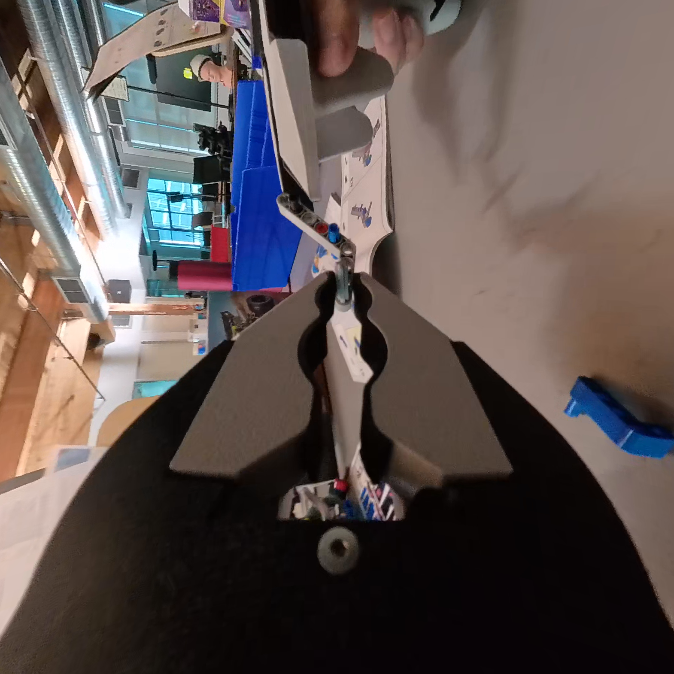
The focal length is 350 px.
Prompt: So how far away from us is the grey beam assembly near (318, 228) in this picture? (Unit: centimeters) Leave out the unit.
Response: 15.8

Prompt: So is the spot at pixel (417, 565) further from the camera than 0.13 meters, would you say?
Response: no

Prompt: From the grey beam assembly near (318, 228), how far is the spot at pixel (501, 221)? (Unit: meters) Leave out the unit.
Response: 0.093

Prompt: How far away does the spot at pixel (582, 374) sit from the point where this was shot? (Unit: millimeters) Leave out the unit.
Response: 136

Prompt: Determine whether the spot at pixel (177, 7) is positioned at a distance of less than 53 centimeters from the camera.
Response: no

